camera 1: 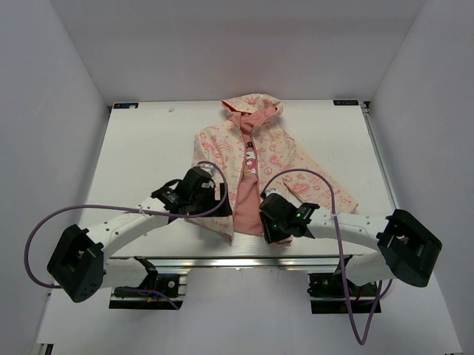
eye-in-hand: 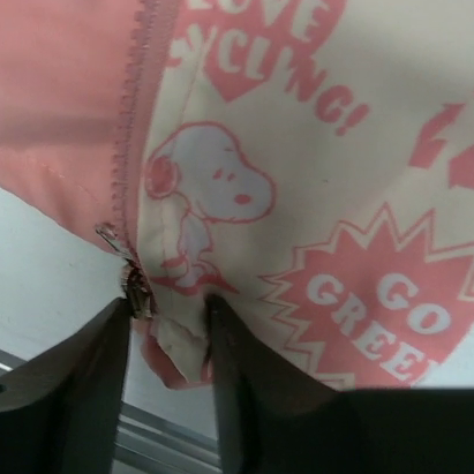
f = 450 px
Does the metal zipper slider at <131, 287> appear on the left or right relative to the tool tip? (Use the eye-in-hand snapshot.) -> Left
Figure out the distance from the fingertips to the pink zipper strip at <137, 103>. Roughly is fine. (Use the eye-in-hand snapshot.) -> 7cm
